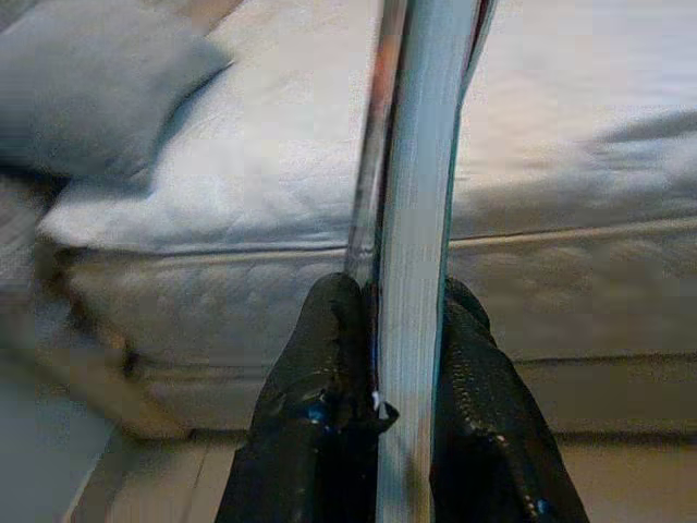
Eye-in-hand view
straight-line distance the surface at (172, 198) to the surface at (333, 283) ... 54 cm.
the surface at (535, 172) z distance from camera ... 47 cm.
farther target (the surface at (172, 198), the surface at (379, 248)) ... The surface at (172, 198).
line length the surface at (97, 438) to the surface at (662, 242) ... 104 cm.
